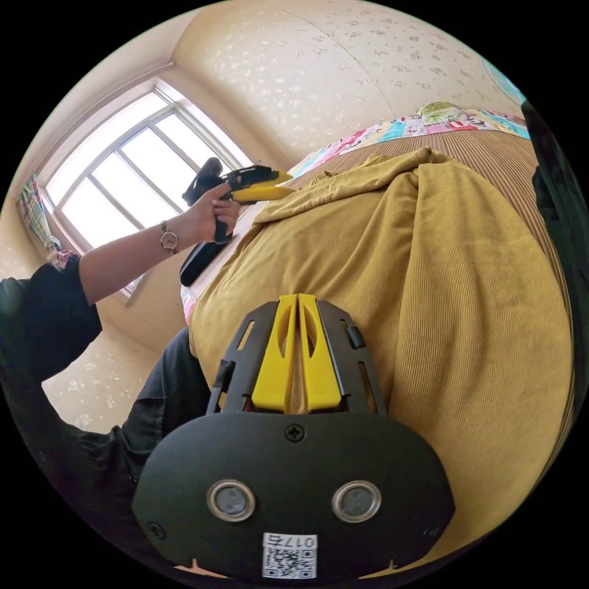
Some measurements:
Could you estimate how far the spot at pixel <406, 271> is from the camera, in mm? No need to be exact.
I'd estimate 129 mm.
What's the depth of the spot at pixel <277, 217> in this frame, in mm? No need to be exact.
It's about 410 mm away.
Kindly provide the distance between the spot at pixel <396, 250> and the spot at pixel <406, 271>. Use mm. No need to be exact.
Around 29 mm, point to point.
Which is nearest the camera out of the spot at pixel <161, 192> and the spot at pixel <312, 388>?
The spot at pixel <312, 388> is nearer the lens.
